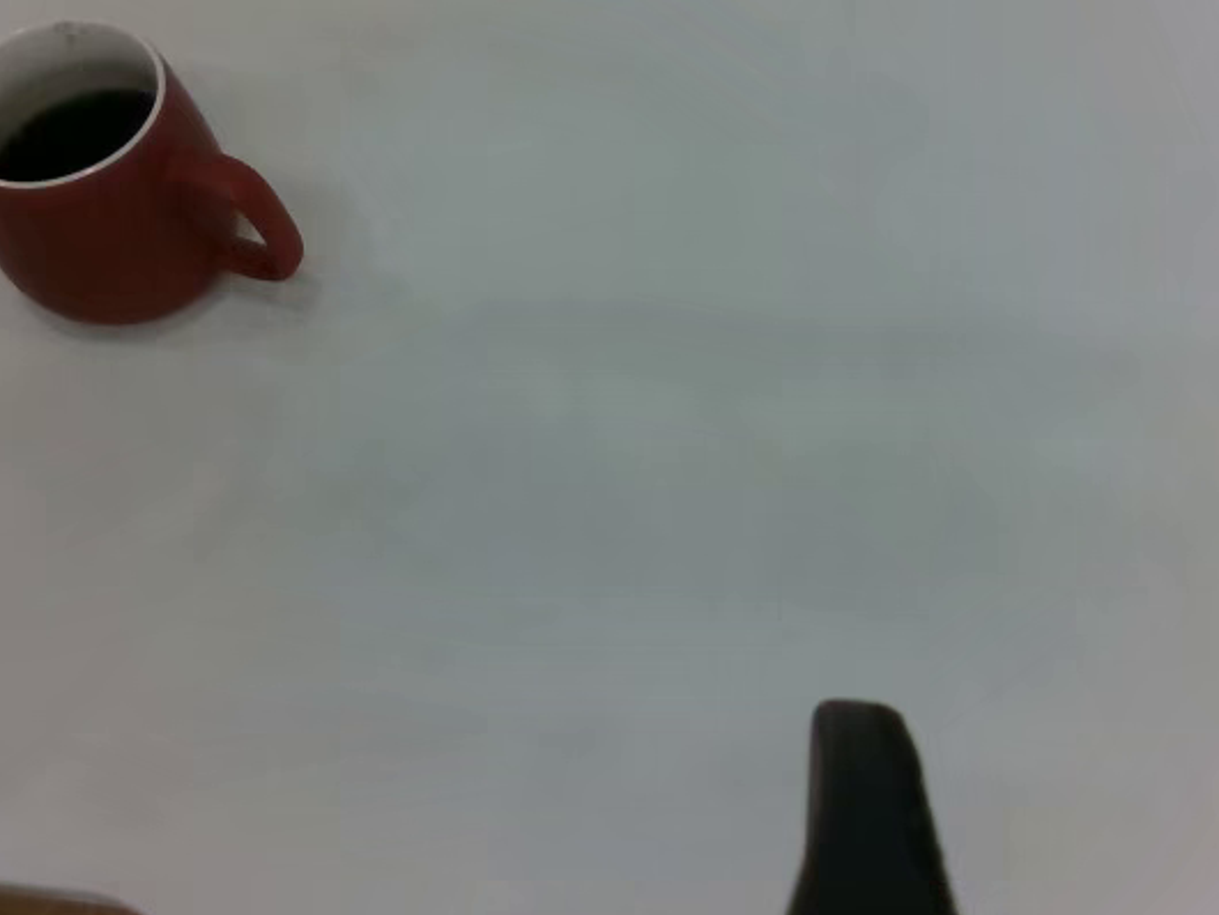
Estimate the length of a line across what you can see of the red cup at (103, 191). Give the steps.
Actual size ≈ 9.6 cm
Edge pixels: (8, 272), (200, 111)
Size in the image = √((200 − 8)² + (272 − 111)²) = 251 px
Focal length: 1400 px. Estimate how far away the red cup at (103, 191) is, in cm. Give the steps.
Distance = focal length × actual size / size in the image = 1400 × 9.6 / 251 = 53.5 cm
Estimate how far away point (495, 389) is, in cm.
54.6
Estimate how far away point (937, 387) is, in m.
0.548
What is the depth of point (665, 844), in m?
0.465
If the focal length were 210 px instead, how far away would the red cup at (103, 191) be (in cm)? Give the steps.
Distance = focal length × actual size / size in the image = 210 × 9.6 / 251 = 8.0 cm
